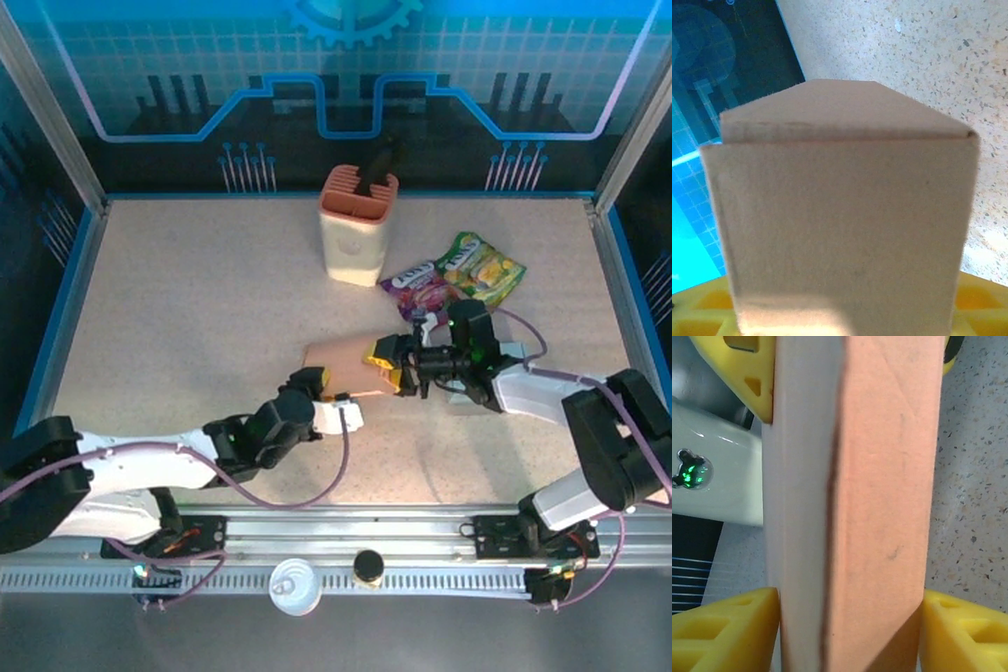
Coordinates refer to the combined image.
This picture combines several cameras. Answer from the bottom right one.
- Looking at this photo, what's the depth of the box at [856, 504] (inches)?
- 2.4 inches
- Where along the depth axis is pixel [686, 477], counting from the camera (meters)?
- 0.306 meters
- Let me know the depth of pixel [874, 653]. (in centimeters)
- 6.8 centimeters
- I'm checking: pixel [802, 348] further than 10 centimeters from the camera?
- No
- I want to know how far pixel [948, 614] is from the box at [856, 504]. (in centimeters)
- 3.9 centimeters
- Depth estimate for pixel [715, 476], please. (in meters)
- 0.322 meters
